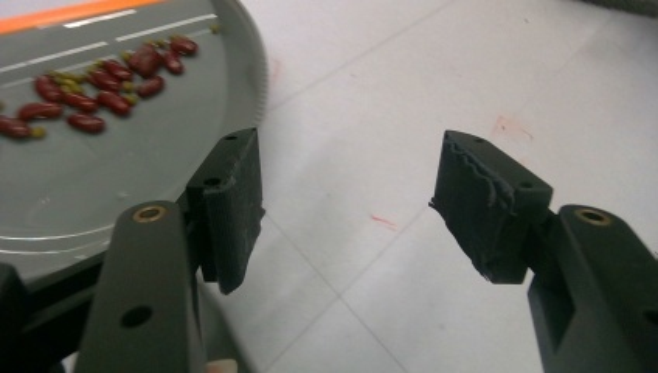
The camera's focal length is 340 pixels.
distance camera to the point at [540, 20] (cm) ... 26
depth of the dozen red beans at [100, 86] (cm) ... 16
